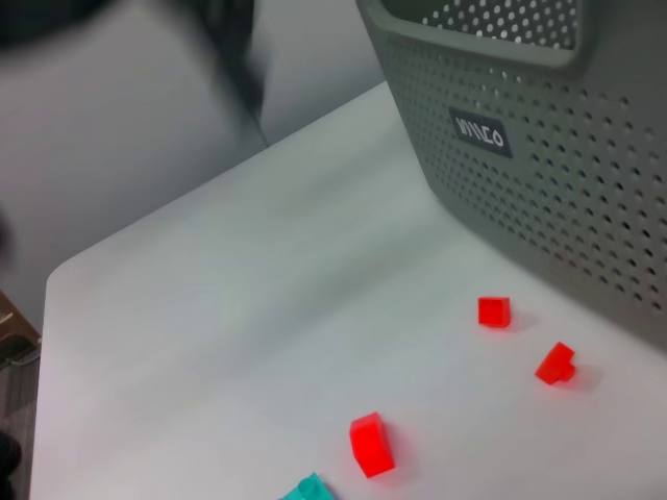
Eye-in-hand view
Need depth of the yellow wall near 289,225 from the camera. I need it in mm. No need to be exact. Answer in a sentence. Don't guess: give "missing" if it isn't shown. missing
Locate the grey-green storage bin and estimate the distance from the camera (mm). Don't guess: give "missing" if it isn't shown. 542,156, 296 mm
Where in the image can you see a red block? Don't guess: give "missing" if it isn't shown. 372,445
